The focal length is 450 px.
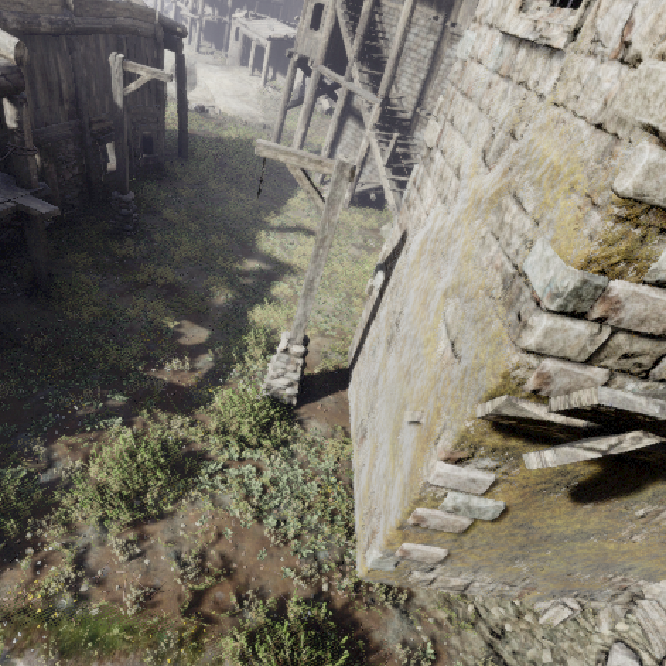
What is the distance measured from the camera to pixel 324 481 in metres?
8.23

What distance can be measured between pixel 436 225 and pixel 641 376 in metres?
3.68

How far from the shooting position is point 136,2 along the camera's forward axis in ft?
52.8

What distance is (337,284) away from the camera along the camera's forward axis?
602 inches

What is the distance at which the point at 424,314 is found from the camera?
6.70 meters

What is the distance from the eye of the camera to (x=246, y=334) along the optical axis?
11867mm

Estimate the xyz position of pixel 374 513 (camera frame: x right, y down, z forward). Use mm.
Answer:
(620, 2814, 6796)

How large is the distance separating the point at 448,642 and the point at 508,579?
129 cm

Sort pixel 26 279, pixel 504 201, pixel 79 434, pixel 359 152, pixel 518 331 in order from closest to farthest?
pixel 518 331
pixel 504 201
pixel 79 434
pixel 26 279
pixel 359 152

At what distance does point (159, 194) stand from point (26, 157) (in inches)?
301

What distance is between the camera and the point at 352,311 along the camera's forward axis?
13757 millimetres

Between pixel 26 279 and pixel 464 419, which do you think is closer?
pixel 464 419

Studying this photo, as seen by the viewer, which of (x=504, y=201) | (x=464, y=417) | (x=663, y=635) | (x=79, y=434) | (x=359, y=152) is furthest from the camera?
(x=359, y=152)

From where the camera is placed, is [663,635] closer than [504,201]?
No

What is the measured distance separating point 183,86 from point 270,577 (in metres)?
19.7

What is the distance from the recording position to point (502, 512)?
565cm

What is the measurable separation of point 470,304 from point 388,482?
2864mm

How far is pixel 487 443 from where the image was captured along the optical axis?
4892 millimetres

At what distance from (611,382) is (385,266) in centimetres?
593

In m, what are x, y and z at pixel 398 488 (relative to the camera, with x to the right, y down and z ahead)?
(0.87, 2.14, 6.06)

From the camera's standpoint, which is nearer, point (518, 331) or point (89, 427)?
point (518, 331)

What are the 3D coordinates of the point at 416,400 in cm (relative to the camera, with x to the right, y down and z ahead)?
(112, 95, 620)

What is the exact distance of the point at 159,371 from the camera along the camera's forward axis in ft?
33.2
